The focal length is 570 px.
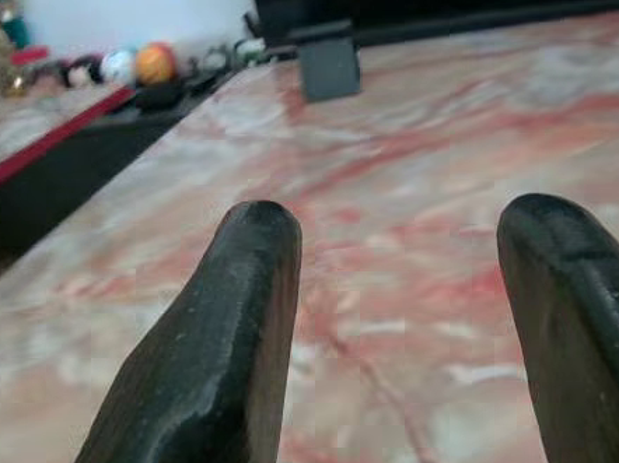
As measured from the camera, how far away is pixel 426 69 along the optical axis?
665 mm

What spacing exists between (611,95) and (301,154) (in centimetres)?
28.0

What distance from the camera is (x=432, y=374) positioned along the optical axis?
0.250 meters

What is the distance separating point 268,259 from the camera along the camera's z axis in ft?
0.268

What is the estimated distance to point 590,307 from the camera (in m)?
0.067

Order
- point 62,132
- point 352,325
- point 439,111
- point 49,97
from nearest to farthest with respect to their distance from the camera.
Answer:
point 352,325 < point 439,111 < point 62,132 < point 49,97

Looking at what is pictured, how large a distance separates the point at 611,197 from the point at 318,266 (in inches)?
7.29

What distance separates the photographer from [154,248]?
41.6 centimetres

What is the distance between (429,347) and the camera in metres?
0.263

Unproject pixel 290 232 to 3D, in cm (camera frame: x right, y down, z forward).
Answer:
(-0.3, 0.0, 9.7)

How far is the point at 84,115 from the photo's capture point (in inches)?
33.62

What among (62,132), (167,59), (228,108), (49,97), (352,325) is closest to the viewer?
(352,325)

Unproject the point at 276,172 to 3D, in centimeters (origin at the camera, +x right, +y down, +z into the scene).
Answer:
(-2.7, -5.0, 48.7)

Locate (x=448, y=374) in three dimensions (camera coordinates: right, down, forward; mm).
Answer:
(61, 63, 247)

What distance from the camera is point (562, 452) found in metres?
0.076

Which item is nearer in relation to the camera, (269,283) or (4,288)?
(269,283)

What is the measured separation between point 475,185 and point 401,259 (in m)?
0.097

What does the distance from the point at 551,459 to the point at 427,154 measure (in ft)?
1.259

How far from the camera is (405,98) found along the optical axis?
0.585 meters

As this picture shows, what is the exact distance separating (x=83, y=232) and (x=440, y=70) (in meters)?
0.422

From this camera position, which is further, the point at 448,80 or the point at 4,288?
the point at 448,80

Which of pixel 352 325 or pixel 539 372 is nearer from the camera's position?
pixel 539 372

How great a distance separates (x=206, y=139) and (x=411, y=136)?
9.20 inches
